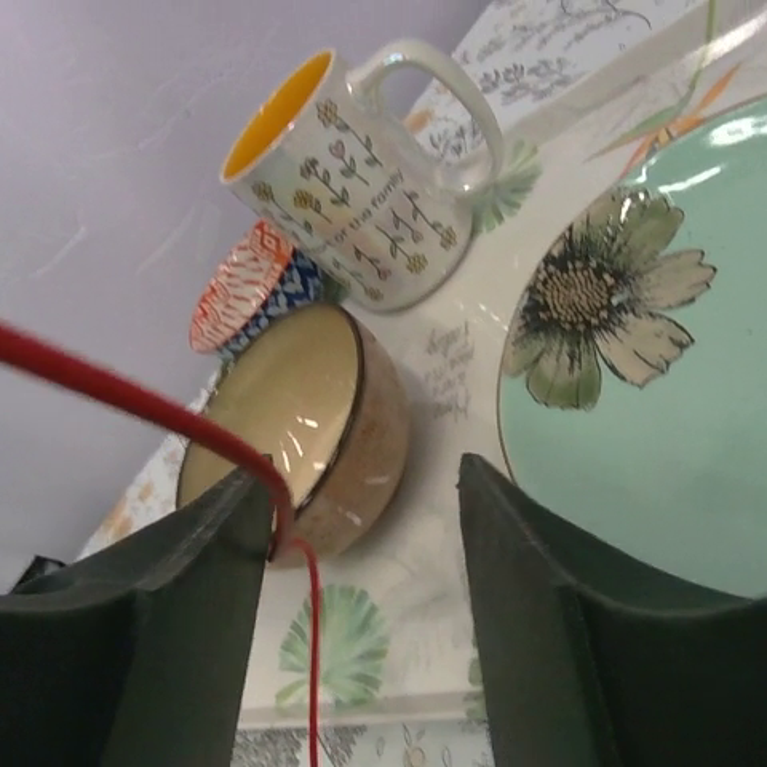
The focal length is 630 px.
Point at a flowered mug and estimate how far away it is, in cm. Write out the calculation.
Location: (326, 166)
Edges: (303, 250), (461, 69)
Size in the image = sqrt((461 - 303)^2 + (250 - 69)^2) = 240 px
True size ≈ 11.7 cm
Distance = focal length * true size / size in the image = 630 * 11.7 / 240 = 30.7 cm
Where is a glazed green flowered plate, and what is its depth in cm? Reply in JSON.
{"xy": [692, 376], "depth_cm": 21.7}
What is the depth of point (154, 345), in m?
0.544
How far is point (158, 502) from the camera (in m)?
0.492
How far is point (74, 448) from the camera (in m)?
0.558
